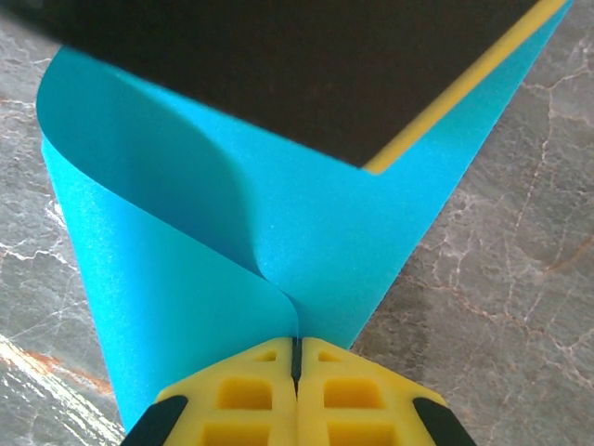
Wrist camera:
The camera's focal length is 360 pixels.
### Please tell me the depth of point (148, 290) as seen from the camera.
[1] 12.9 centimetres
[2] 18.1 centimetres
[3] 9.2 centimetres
[3]

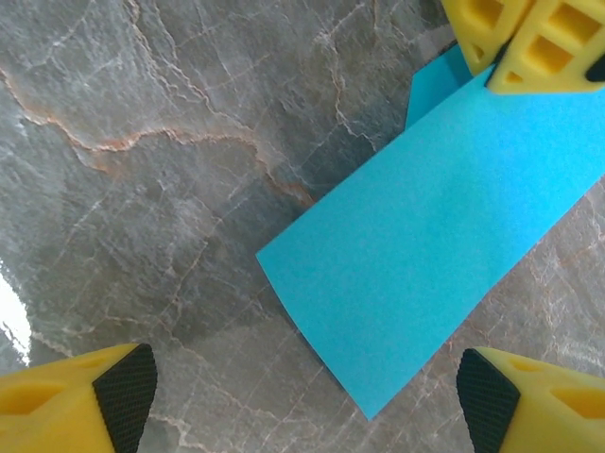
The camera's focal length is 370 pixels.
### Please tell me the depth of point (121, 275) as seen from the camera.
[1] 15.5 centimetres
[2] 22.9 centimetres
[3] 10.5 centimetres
[3]

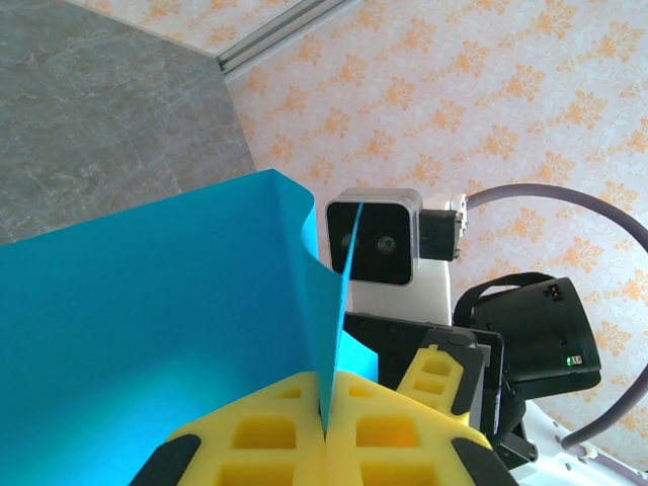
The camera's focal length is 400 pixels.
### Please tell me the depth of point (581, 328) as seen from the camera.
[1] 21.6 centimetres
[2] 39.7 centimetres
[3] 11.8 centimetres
[1]

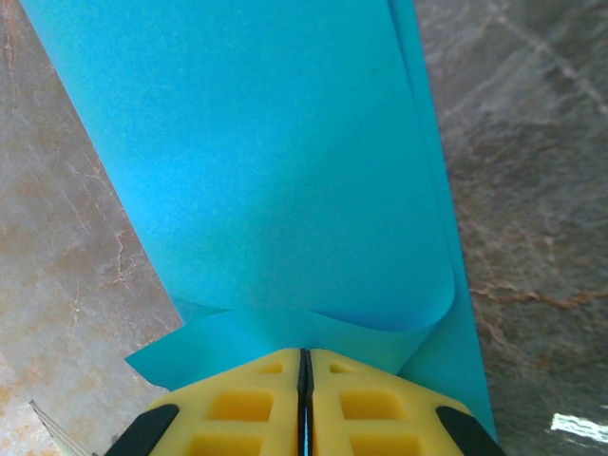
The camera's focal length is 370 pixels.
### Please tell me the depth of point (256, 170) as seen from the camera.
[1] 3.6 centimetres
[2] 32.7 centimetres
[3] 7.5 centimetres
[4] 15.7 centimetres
[3]

